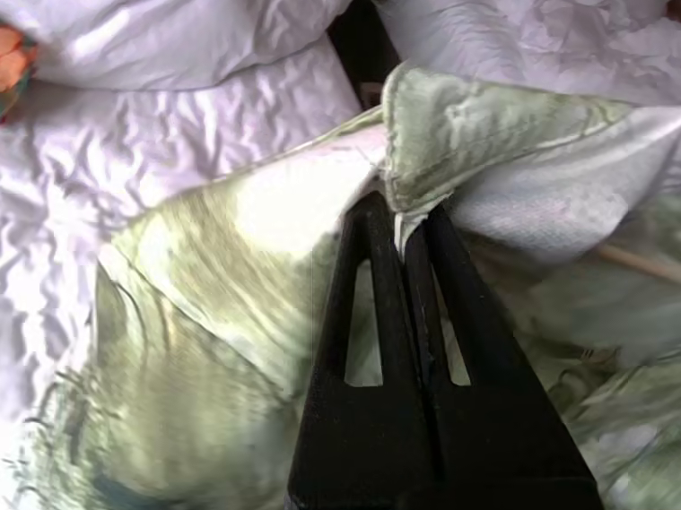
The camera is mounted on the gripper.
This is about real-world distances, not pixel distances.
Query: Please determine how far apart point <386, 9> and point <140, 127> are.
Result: 1.179 metres
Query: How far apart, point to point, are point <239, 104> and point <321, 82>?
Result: 0.205 metres
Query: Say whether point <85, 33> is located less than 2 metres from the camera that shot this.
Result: yes
